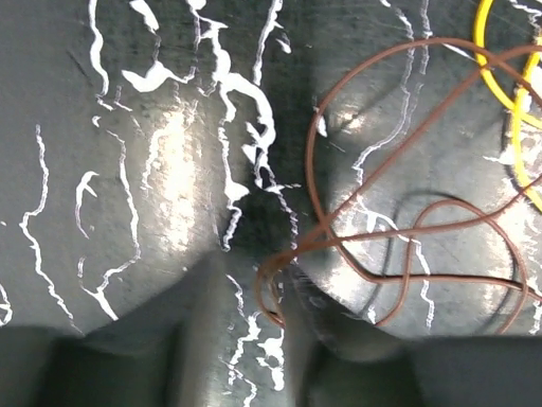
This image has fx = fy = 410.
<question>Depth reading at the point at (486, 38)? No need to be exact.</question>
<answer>14 cm</answer>
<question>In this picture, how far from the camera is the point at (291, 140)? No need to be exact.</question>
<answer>15 cm</answer>
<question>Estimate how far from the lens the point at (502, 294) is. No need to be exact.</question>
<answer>16 cm</answer>
